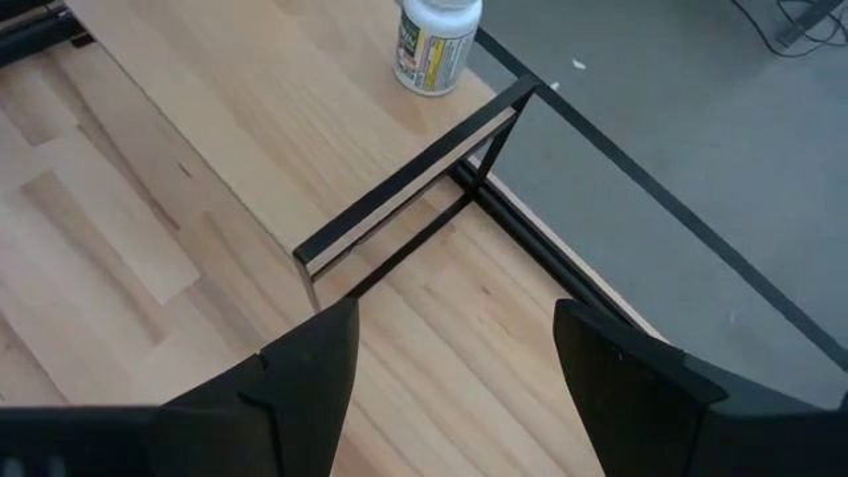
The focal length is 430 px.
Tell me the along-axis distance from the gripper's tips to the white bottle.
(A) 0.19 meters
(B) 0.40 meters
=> (A) 0.19 meters
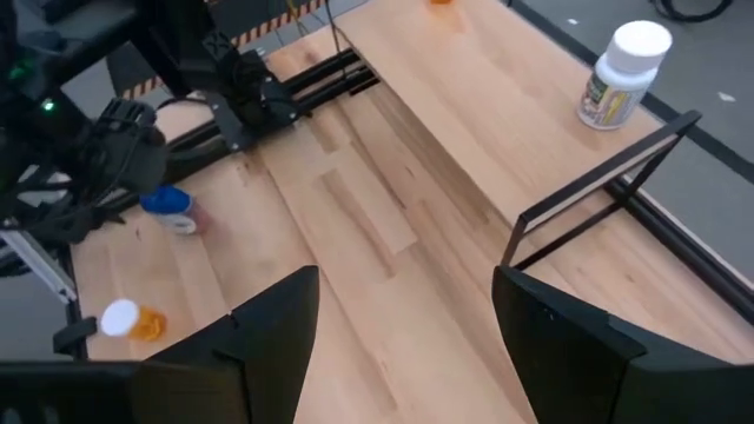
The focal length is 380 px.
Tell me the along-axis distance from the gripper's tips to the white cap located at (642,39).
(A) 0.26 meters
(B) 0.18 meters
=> (A) 0.26 meters
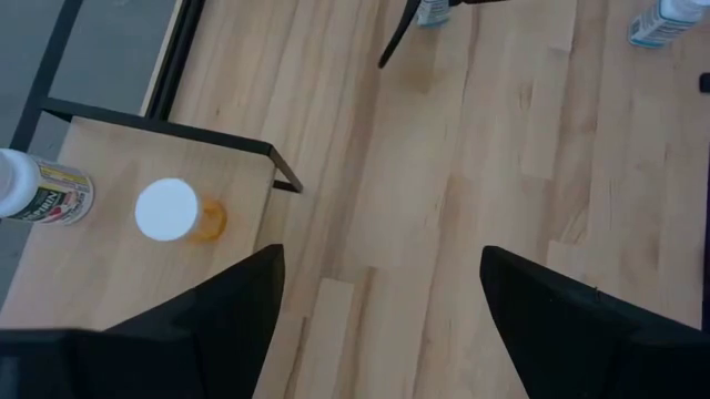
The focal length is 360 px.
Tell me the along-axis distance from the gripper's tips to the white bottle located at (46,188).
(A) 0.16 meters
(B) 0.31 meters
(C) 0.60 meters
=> (A) 0.16 meters
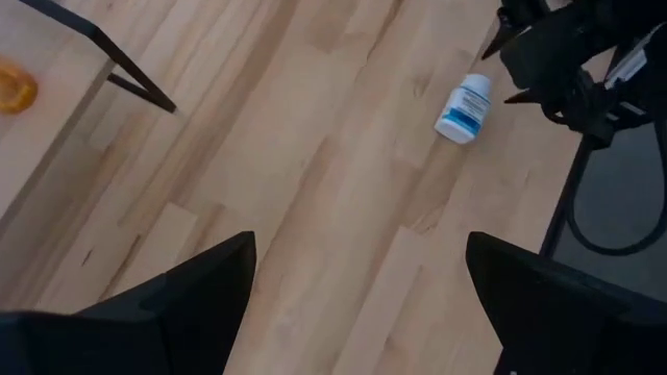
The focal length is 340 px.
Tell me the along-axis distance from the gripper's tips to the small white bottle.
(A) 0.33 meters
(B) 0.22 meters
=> (A) 0.33 meters
